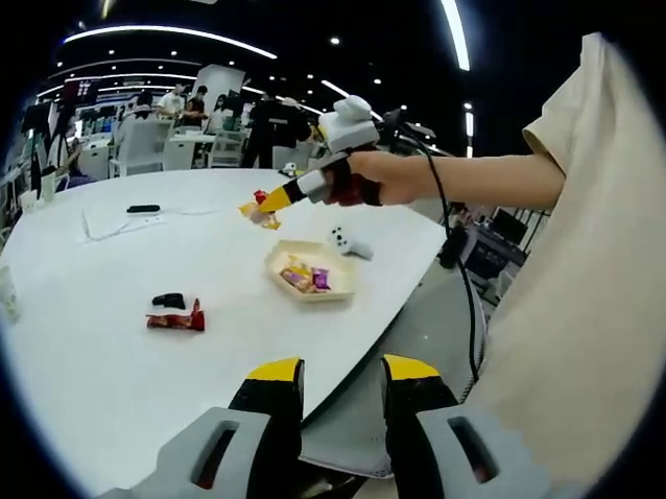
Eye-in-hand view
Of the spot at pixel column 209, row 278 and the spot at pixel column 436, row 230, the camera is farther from the spot at pixel column 436, row 230.
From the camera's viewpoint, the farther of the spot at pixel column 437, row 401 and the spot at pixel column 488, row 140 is the spot at pixel column 488, row 140.
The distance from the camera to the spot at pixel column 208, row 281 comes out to 370 mm.
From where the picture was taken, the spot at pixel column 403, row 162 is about 260 mm away.
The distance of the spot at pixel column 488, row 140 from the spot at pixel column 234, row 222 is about 5155 mm.
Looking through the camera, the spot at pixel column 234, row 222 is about 603 mm away.
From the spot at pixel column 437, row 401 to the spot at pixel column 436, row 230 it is 1497 mm.
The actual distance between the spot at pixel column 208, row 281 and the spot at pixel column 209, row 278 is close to 10 mm.
